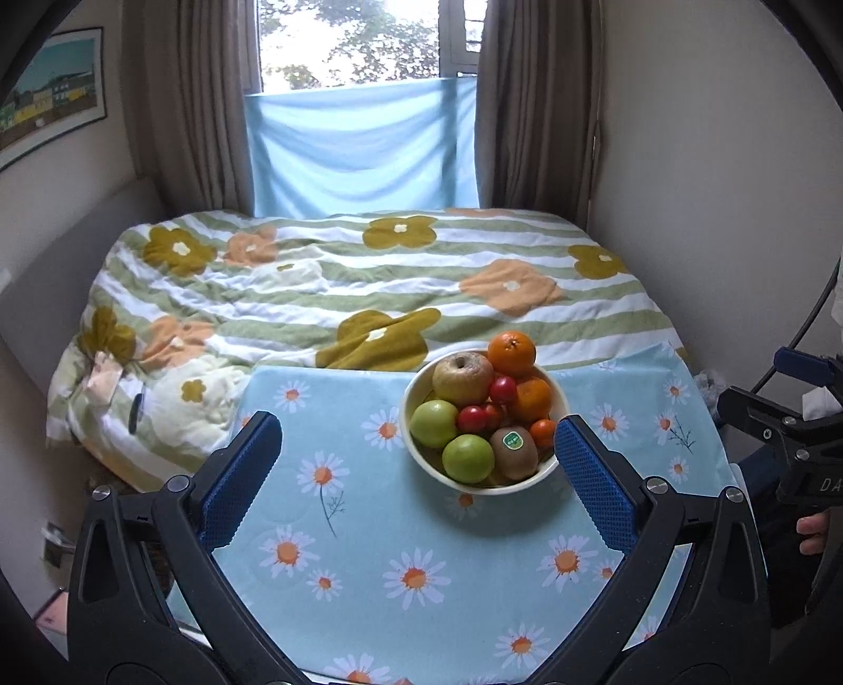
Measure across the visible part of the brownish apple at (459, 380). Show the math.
Actual span ~ 7.4 cm
Edge pixels: (432, 386), (495, 373)
Span in pixels = sqrt((495 - 432)**2 + (386 - 373)**2) = 64 px
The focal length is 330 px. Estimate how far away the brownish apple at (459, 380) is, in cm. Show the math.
Depth = focal length * actual span / span in pixels = 330 * 7.4 / 64 = 38.2 cm
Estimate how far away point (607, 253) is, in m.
1.03
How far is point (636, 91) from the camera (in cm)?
78.7
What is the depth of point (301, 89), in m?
1.14
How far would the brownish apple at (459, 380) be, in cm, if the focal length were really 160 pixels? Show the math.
Depth = focal length * actual span / span in pixels = 160 * 7.4 / 64 = 18.5 cm
